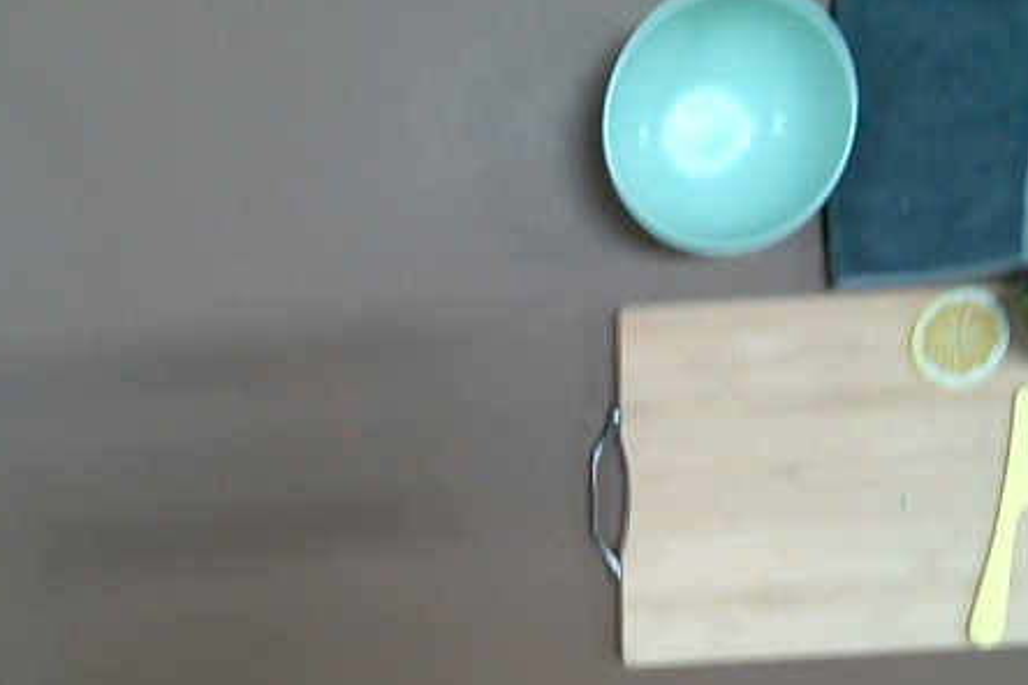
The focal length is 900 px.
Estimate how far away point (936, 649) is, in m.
0.602
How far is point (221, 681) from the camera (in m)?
0.616
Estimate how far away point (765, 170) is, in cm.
50.3
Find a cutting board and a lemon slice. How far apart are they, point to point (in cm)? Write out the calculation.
Cutting board: pixel (816, 487), depth: about 56.5 cm
Lemon slice: pixel (959, 334), depth: about 53.6 cm
Gap across the image: about 12.0 cm
Depth gap = 56.5 - 53.6 = 2.9 cm
Total distance = sqrt(gap across the image^2 + depth gap^2) = sqrt(12.0^2 + 2.9^2) = 12.3 cm
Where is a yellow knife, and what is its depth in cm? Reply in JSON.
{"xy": [1022, 463], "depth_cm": 55.9}
